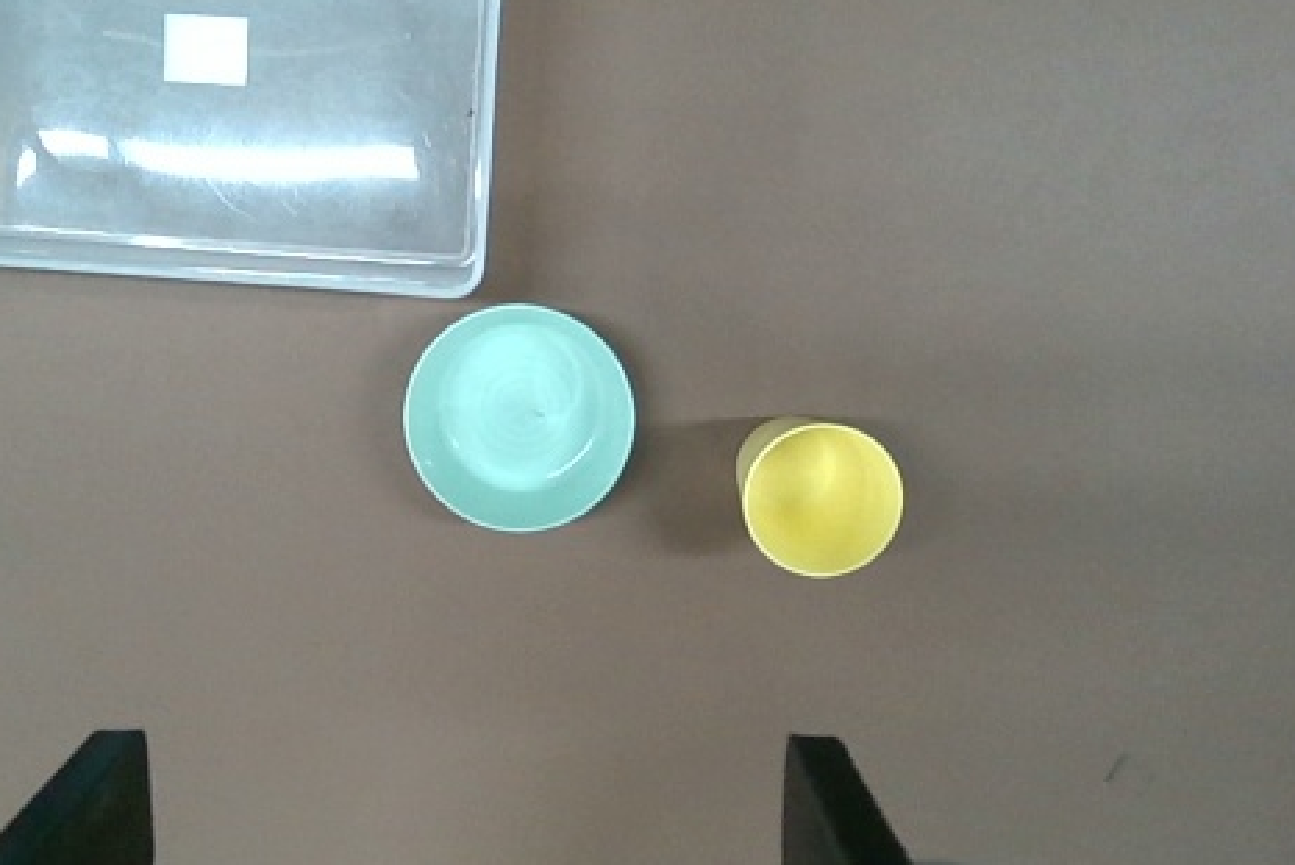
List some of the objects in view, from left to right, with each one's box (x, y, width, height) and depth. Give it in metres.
turquoise bowl: [403, 303, 233, 228]; 0.599 m
yellow cup: [736, 417, 167, 162]; 0.563 m

